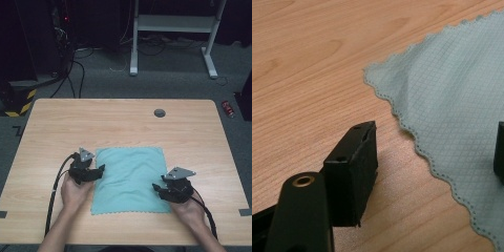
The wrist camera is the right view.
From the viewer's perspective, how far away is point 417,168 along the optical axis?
105 millimetres

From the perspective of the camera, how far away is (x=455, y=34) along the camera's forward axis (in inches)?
5.77

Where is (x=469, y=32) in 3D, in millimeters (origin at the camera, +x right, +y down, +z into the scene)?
(63, -65, 148)

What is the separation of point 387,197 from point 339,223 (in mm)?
32

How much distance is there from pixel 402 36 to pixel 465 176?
0.340 ft

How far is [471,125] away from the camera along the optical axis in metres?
0.11

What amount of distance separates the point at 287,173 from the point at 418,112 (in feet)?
0.23

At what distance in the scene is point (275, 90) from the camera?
142 millimetres

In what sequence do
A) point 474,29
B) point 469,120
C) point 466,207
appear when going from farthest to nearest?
point 474,29, point 469,120, point 466,207

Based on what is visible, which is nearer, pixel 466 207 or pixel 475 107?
pixel 466 207

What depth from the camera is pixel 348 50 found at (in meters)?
0.15

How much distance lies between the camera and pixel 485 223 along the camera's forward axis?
0.291 feet

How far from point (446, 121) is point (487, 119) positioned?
0.02 m

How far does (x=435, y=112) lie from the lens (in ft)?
0.39

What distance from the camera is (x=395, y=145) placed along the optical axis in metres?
0.11

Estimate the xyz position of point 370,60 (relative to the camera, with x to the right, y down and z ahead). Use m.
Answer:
(-0.004, -0.041, 0.146)

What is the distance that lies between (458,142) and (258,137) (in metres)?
0.10

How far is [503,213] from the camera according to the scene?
0.09 metres

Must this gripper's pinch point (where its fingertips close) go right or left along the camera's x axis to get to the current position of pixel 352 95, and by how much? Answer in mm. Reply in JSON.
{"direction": "left", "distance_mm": 41}

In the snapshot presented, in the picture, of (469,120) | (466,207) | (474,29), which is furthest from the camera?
(474,29)

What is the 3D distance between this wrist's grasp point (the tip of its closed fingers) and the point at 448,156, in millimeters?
11

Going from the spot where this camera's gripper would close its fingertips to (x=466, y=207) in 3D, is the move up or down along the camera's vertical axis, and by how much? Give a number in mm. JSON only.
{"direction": "down", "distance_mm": 27}

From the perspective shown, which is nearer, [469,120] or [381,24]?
[469,120]

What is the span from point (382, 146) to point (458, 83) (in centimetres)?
5.8

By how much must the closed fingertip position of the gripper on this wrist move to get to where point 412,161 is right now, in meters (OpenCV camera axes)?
(-0.011, 0.009, -0.003)

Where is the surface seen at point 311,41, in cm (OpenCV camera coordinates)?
(-4.4, -5.7, 16.2)

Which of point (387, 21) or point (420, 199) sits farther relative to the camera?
point (387, 21)
